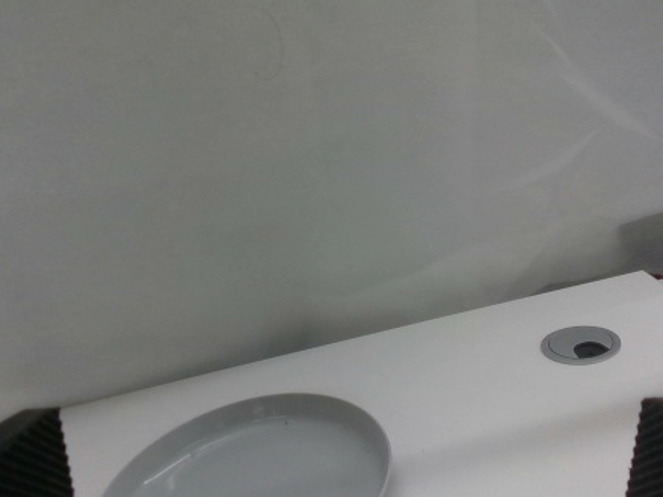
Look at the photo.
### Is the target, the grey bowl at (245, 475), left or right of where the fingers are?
left

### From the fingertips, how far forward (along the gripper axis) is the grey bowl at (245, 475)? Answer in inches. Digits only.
11.0

